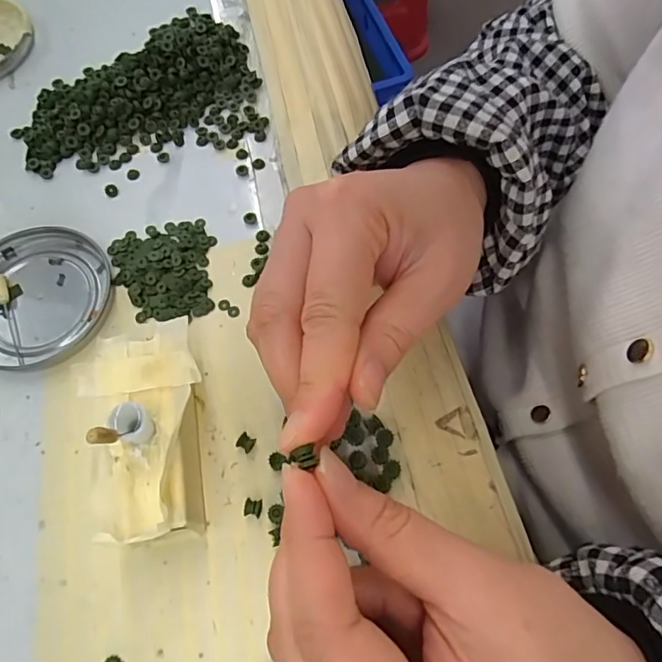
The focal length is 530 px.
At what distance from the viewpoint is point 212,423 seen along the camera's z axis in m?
0.243

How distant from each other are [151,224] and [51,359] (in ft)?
0.290

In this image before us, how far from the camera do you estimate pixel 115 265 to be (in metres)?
0.277

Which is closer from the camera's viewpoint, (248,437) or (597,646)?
(597,646)

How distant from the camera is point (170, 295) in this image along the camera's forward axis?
0.264m

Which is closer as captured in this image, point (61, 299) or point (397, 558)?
point (397, 558)

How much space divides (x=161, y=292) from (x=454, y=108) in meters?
0.162

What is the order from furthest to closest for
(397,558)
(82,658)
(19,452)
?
(19,452) → (82,658) → (397,558)

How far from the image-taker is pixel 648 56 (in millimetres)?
224

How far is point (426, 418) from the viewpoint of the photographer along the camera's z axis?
0.243 metres

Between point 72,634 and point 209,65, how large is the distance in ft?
1.010

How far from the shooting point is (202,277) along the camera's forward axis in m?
0.270

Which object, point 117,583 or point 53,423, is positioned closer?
point 117,583

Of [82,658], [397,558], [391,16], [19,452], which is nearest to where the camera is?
[397,558]

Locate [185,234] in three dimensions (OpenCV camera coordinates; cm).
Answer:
(-7.9, -5.3, 28.2)

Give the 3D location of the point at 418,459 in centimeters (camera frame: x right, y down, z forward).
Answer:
(3.7, 5.6, 23.6)

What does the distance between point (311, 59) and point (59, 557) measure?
303 millimetres

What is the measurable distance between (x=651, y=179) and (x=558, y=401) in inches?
5.04

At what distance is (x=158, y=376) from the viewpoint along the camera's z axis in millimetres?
218

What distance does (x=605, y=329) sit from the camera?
0.767 feet

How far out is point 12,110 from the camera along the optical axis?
32.3 cm

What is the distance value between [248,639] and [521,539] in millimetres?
116

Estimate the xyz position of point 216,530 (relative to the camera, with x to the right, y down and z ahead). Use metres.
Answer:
(-0.049, 0.084, 0.226)
